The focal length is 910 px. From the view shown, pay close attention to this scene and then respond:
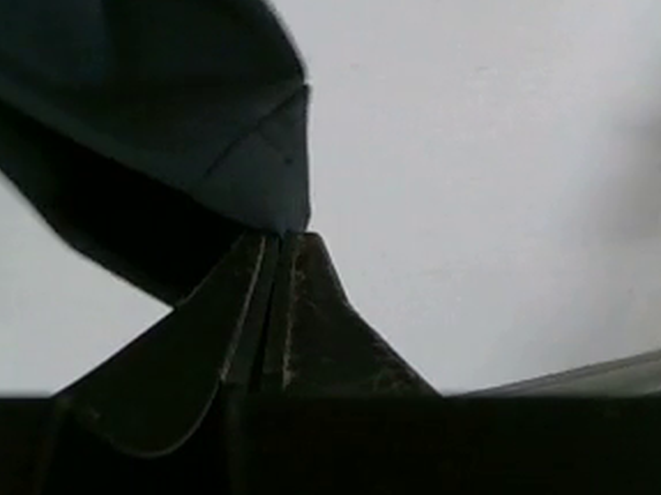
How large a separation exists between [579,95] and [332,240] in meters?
0.164

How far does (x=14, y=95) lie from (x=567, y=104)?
0.321m

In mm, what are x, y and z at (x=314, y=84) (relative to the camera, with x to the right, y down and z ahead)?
(-7, -68, 372)

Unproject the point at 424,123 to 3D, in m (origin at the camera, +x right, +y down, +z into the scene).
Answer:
(0.044, -0.059, 0.423)

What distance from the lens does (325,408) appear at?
3.6 cm

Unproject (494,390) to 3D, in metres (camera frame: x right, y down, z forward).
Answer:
(0.103, 0.088, 0.584)

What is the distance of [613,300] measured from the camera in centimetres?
62.3

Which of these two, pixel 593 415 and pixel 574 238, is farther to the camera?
pixel 574 238

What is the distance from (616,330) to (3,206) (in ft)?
1.517

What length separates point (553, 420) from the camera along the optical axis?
3.5cm

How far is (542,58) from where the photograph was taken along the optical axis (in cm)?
44.9

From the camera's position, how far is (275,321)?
0.338 ft

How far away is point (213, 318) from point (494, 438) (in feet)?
0.235

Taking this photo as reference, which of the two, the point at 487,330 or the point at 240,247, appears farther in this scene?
the point at 487,330

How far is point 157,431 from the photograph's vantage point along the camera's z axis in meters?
0.070

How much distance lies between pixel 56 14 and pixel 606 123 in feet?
1.161

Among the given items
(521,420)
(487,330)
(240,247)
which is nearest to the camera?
(521,420)

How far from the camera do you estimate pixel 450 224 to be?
47.4cm

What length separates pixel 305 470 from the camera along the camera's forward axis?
3.4 cm

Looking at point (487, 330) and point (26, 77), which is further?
point (487, 330)

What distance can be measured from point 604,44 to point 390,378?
42.8 cm

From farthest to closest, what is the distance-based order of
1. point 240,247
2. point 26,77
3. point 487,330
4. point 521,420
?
point 487,330, point 26,77, point 240,247, point 521,420

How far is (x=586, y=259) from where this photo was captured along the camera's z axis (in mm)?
575
